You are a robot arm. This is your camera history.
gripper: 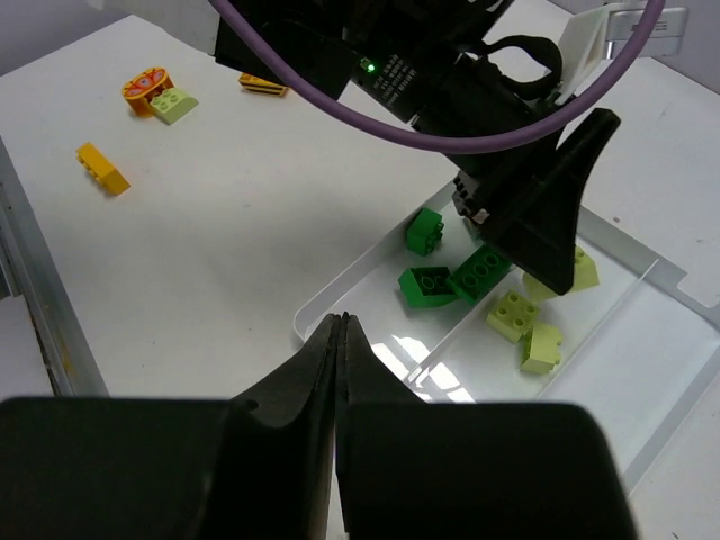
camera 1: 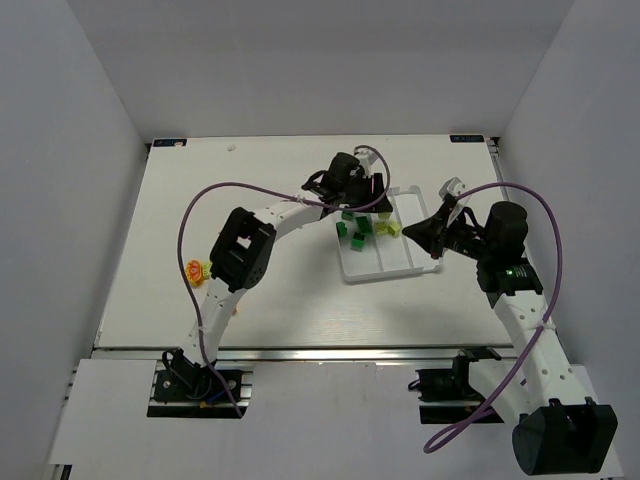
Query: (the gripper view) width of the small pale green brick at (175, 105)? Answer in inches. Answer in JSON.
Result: {"answer_in": 1.9}
